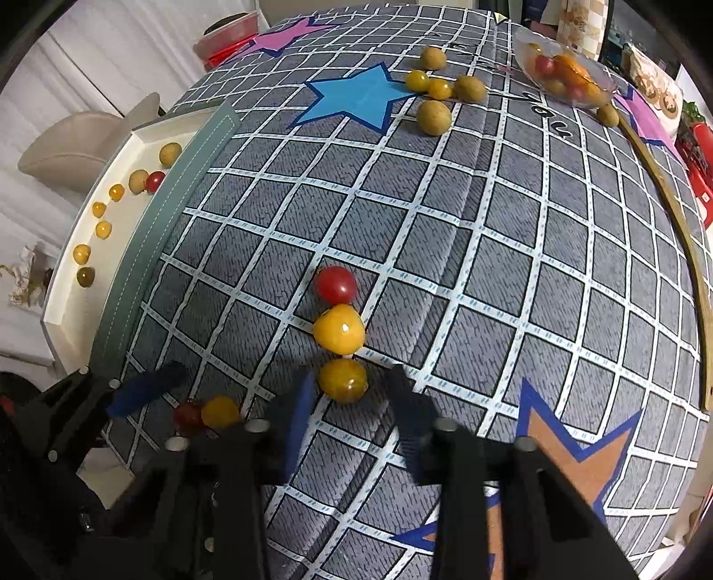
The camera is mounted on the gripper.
(1) how far between the surface at (149, 362) and the surface at (425, 369)
Solution: 0.187 meters
(2) Not the pixel distance, the real one: how far is the surface at (371, 413) from the surface at (203, 456)?
Solution: 0.082 meters
(3) Order the surface at (552, 175) and the surface at (203, 456) by distance to the camera: which is closest?
Solution: The surface at (203, 456)
(4) Tell me which of the surface at (235, 334) and the surface at (425, 369) sits nearer to the lens.
Solution: The surface at (425, 369)
(5) Could you estimate how far the surface at (138, 447) is from the camera?
Solution: 0.142 meters
(6) Give me the range from the camera to the surface at (149, 362).
Solution: 0.159 meters
(7) Please tell me the depth of the surface at (371, 413) as seen from the camera.
Solution: 0.125 meters
